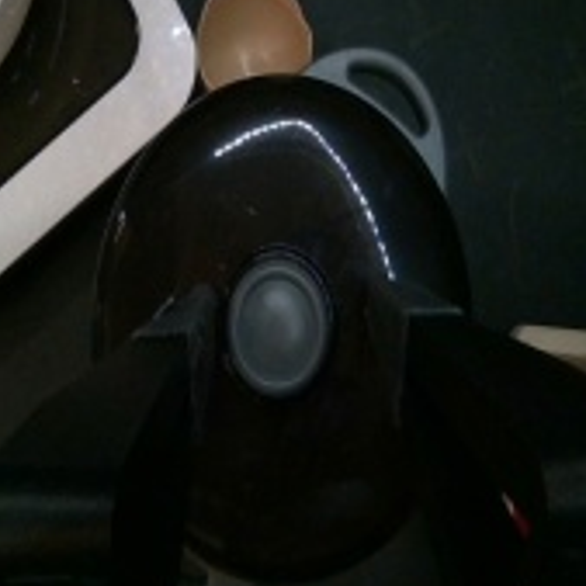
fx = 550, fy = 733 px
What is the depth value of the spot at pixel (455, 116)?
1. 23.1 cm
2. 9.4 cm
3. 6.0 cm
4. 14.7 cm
1

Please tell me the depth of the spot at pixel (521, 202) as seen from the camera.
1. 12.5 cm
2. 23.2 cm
2

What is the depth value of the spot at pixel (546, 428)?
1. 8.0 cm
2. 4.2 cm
1

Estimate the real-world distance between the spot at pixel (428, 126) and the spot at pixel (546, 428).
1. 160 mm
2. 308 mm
1

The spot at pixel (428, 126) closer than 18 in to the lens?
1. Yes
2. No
1

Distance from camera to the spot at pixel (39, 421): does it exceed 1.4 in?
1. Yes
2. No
1

